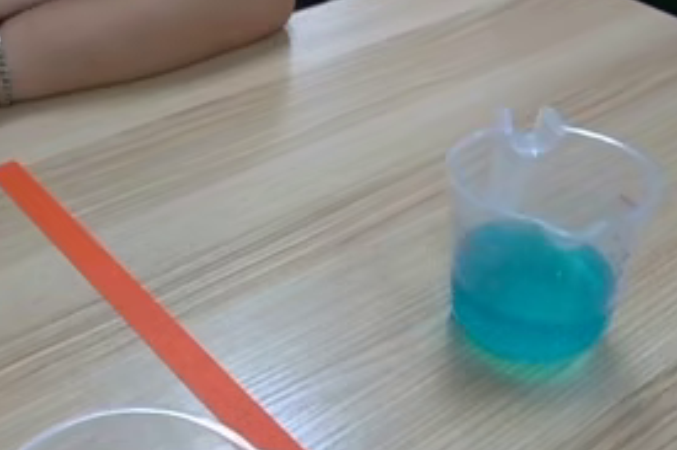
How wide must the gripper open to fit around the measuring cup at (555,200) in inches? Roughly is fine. 3 inches
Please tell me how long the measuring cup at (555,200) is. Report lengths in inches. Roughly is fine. 5 inches
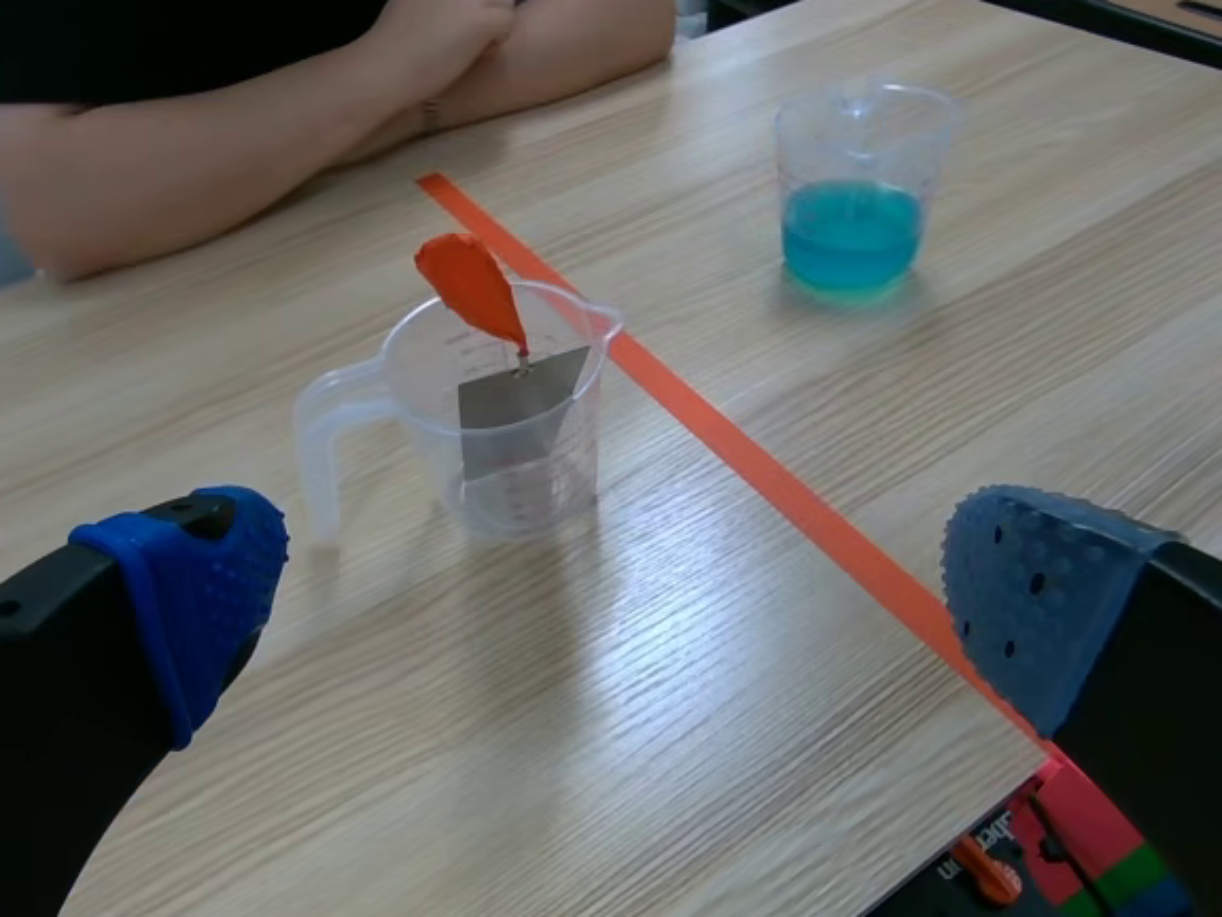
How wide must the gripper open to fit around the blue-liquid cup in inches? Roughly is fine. 3 inches
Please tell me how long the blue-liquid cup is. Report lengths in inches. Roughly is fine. 5 inches
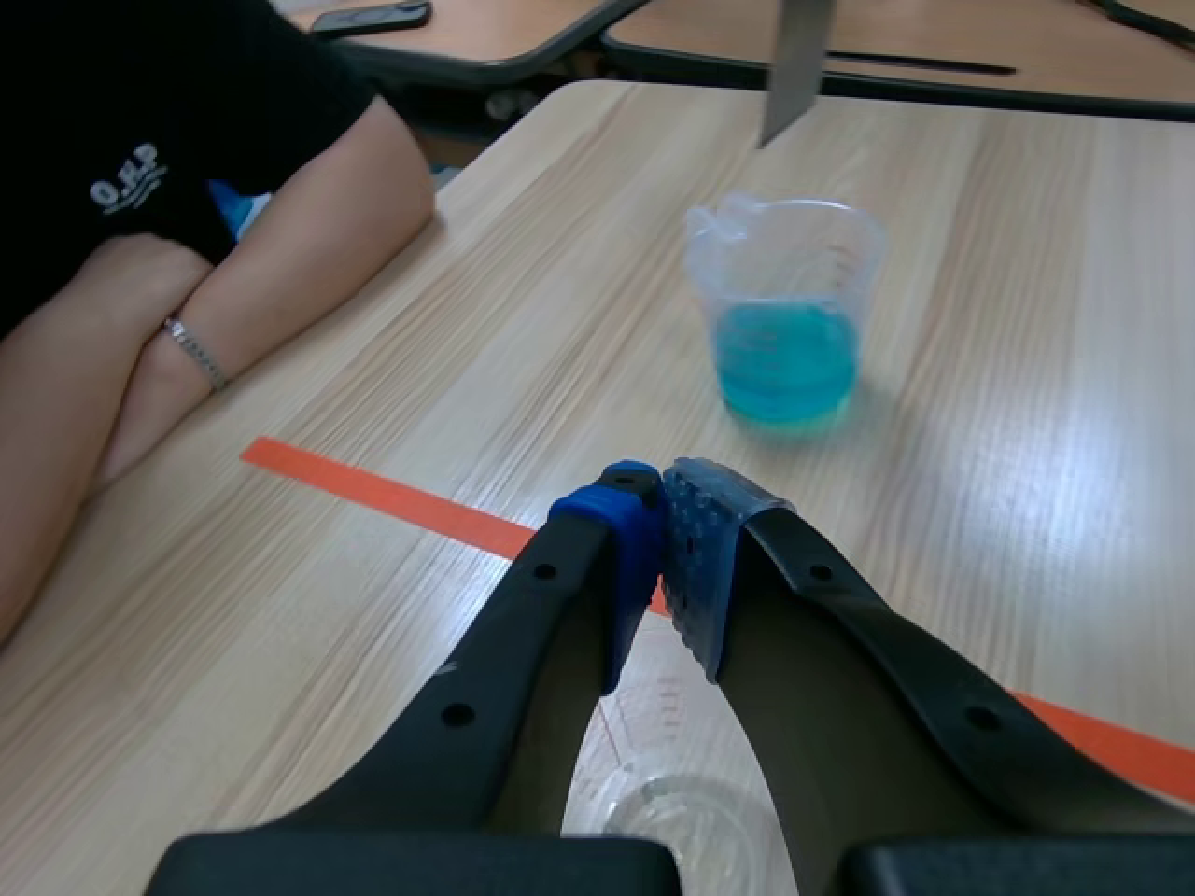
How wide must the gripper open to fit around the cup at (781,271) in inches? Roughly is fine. 3 inches
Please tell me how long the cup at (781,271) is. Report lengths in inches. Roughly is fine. 5 inches
